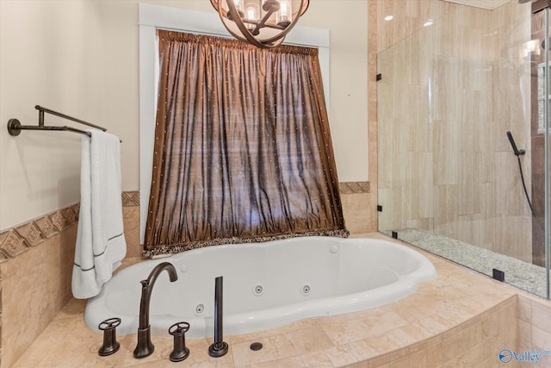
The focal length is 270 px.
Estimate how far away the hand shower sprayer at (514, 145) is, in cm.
188.2
